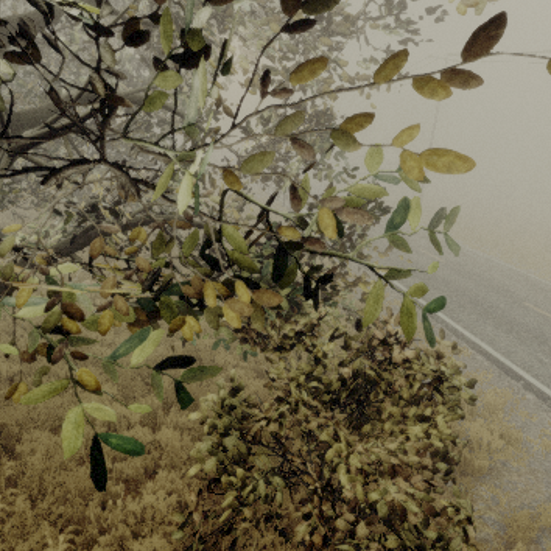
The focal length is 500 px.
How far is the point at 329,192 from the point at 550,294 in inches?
722

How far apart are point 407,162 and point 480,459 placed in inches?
300

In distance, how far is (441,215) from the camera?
208cm

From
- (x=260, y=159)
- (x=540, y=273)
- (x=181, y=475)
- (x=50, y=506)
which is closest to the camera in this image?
(x=260, y=159)

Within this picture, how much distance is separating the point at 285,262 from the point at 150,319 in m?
1.28

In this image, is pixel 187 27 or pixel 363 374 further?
pixel 363 374

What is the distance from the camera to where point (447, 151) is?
1656mm

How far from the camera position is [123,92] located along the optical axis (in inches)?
276

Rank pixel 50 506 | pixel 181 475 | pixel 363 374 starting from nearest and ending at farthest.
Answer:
pixel 363 374 < pixel 50 506 < pixel 181 475

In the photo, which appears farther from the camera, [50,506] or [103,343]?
[103,343]

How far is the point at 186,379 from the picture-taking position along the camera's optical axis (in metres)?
2.21

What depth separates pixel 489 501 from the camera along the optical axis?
724cm

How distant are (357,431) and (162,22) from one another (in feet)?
13.9

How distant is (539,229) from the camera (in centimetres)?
3470

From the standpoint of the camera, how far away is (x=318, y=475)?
5.25 m

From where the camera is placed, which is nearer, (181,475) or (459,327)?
(181,475)

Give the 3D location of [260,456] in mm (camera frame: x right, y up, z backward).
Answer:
(-146, -1919, -5425)

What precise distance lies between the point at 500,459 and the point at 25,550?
6888 millimetres

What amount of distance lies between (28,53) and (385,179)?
1.46 m

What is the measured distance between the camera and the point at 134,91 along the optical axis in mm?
7027

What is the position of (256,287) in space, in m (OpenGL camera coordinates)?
(-0.09, -0.05, -2.35)

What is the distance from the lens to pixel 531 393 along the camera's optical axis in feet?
34.7
